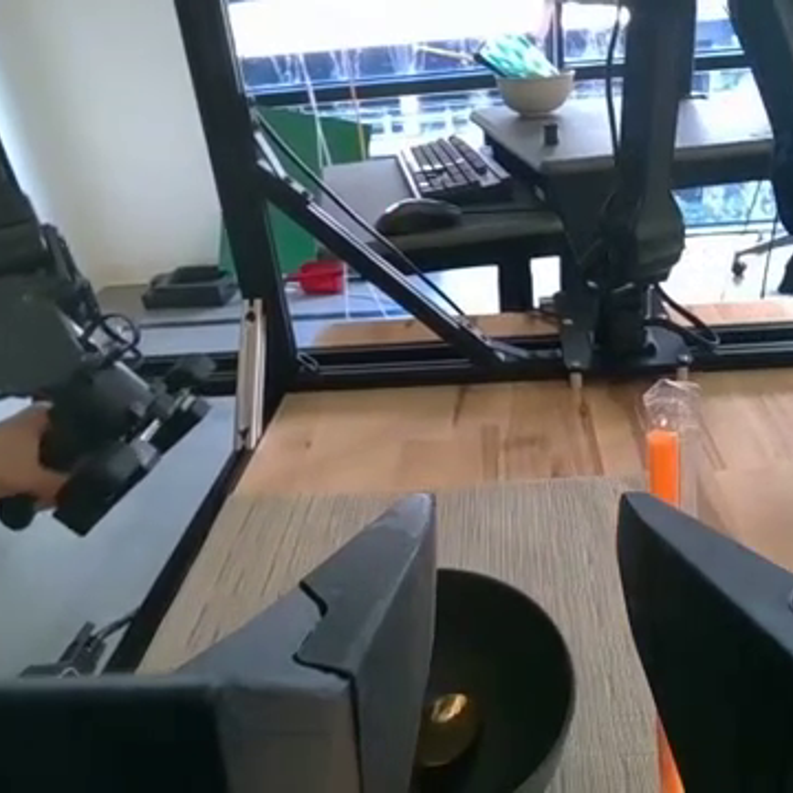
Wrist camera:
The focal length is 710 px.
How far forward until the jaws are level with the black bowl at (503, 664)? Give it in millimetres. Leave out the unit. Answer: 212
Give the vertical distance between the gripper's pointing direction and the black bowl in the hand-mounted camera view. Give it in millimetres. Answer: down 211
